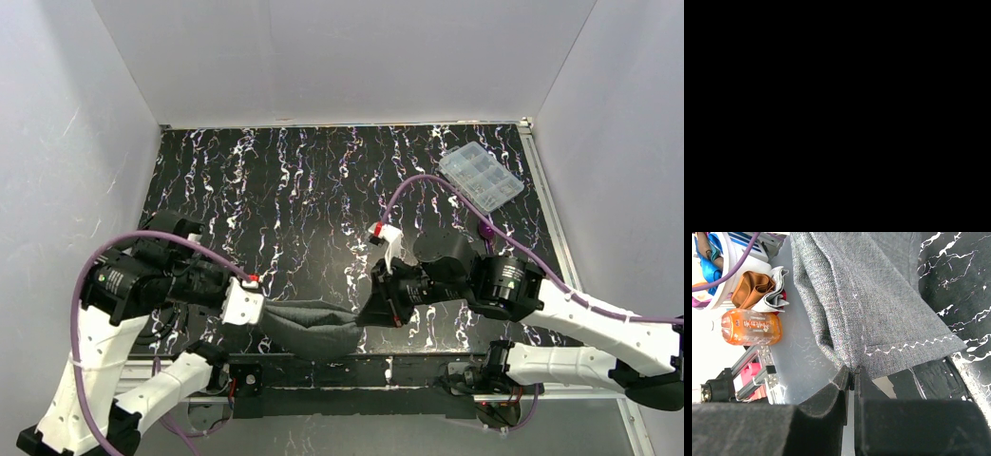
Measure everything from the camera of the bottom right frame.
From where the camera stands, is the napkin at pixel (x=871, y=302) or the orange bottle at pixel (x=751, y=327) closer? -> the napkin
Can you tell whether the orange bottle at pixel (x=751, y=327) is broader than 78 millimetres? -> yes
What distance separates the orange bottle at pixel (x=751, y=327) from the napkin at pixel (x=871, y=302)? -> 50.8 centimetres
